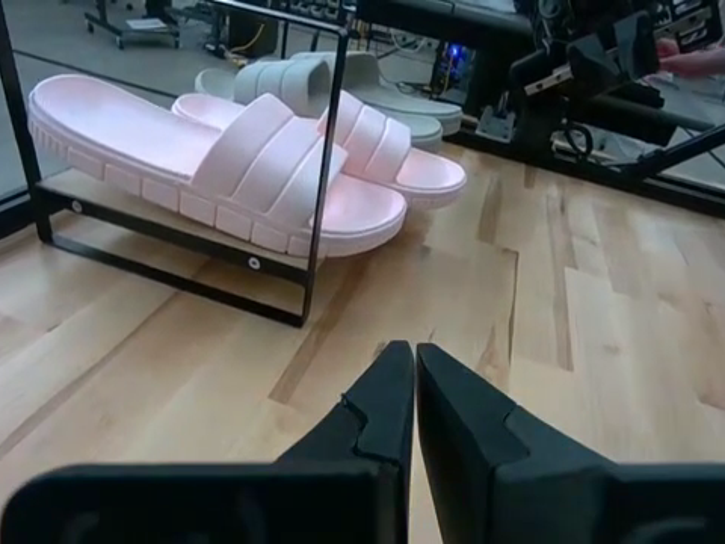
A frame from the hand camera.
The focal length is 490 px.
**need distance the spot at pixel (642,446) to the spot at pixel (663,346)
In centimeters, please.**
Close to 9.5 cm.

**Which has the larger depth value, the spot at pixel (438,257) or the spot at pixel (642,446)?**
the spot at pixel (438,257)

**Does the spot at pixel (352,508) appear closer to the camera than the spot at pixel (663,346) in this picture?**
yes

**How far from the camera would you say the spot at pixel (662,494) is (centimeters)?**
3.4 cm from the camera.

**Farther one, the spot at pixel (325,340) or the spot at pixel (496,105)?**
The spot at pixel (496,105) is more distant.

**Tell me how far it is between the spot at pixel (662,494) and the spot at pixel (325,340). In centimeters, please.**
25.1 cm

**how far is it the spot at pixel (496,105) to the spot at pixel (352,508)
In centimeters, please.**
They're about 77.7 cm apart.

